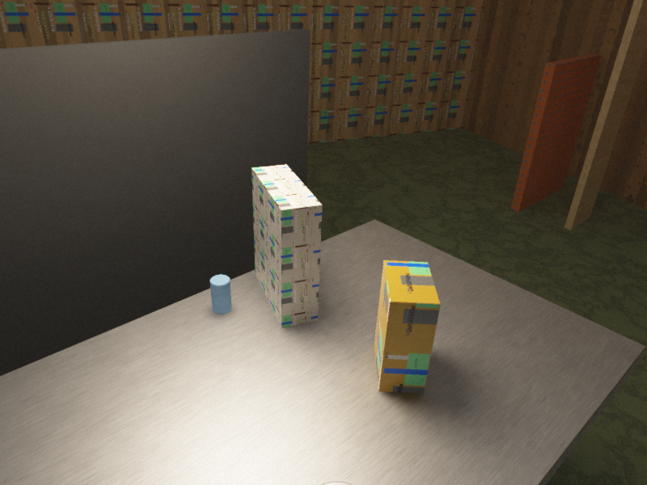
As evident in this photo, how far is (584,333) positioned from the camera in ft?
2.719

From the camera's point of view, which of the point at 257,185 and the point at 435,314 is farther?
the point at 257,185

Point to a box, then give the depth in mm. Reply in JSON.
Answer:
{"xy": [405, 326], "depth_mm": 641}

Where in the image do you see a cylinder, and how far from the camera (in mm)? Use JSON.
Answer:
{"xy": [221, 294], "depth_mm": 815}

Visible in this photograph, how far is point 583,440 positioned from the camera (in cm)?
141.3

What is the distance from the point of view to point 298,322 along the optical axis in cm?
81.6

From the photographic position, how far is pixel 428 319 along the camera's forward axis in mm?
635

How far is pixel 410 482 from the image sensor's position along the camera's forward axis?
1.891ft

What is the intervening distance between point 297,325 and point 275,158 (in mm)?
536

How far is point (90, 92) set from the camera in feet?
2.877

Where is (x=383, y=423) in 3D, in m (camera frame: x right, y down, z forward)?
(0.078, 0.235, 0.649)

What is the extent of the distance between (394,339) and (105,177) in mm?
639

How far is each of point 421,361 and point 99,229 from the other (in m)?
0.677

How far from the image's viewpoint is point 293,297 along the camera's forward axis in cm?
78.9

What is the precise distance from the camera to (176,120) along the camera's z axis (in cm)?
100.9

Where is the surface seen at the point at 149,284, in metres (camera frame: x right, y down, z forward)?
(-0.387, 0.092, 1.113)

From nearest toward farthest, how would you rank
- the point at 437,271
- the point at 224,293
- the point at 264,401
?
the point at 264,401
the point at 224,293
the point at 437,271

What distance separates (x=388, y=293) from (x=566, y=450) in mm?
294

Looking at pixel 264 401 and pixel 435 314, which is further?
pixel 264 401
